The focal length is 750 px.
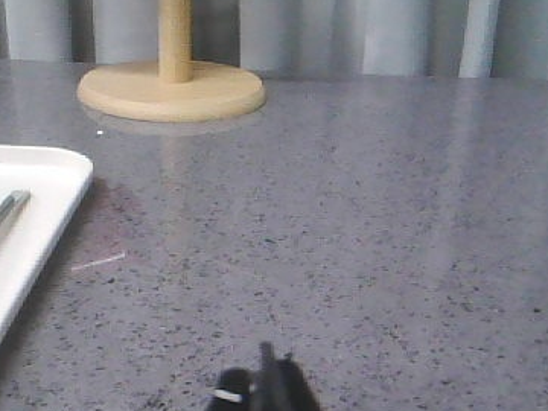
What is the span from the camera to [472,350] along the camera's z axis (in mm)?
292

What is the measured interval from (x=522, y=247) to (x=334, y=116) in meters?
0.230

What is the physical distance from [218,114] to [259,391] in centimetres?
46.8

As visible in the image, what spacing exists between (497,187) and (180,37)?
0.906 ft

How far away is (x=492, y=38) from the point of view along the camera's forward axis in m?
0.698

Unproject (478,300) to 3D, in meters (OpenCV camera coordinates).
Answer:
(0.088, 0.041, 0.327)

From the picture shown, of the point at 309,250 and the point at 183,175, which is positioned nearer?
the point at 309,250

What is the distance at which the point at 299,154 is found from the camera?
49.2 cm

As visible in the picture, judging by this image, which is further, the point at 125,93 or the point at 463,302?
the point at 125,93

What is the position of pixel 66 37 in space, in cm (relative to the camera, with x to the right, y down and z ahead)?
(-19.6, -15.9, 70.7)

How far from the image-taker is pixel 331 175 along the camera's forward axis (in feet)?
1.506

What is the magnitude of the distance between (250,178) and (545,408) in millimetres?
231

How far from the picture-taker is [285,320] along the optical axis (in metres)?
0.304

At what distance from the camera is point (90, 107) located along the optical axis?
569 mm

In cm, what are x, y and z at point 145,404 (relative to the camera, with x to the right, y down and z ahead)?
(-4.4, 6.7, 25.2)

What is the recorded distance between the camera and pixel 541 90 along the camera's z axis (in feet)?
2.235

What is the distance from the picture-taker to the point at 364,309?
12.42 inches

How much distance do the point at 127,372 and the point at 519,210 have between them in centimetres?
25.1

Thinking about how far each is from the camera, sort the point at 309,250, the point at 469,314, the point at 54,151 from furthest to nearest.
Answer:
the point at 54,151
the point at 309,250
the point at 469,314

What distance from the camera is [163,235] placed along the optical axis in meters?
0.372

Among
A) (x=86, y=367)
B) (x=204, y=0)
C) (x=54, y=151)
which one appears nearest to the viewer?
(x=86, y=367)

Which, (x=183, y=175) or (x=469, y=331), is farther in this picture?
(x=183, y=175)

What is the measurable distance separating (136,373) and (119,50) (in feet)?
1.578
